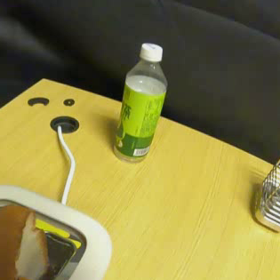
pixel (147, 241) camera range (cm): 39
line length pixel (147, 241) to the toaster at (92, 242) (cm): 22
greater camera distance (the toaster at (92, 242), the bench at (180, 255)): bench
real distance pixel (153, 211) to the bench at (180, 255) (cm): 9
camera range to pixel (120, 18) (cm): 58
